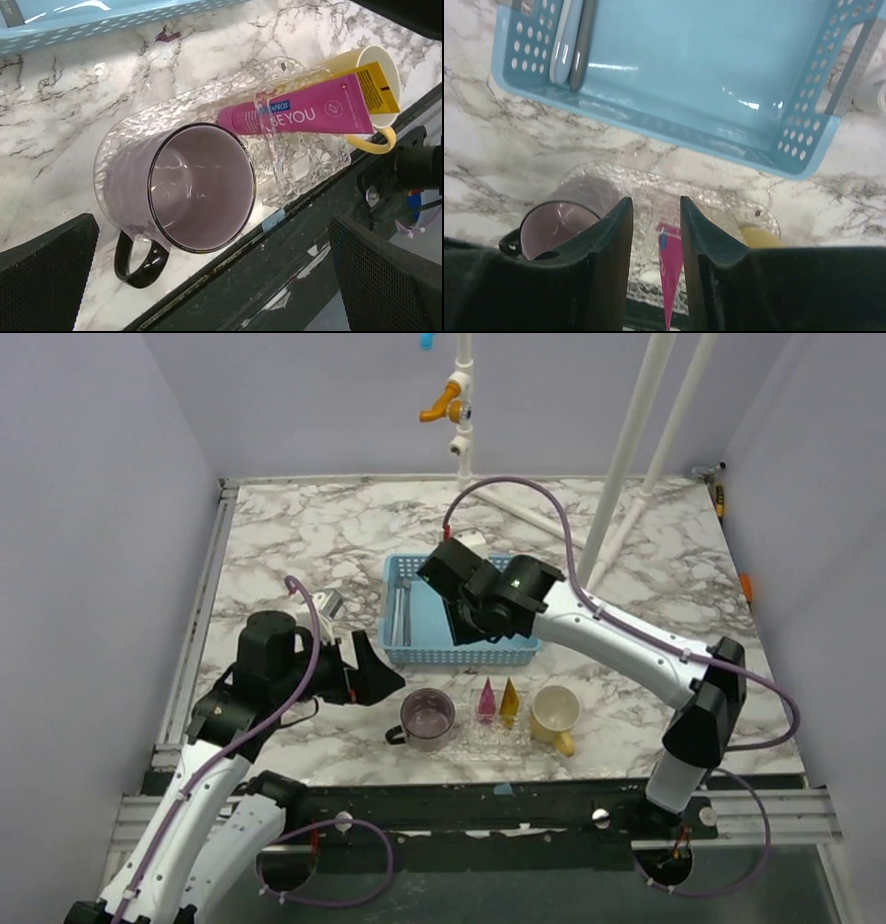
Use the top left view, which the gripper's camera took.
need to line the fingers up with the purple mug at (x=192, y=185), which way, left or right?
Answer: Left
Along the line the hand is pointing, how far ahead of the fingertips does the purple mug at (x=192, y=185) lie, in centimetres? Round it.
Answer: 13cm
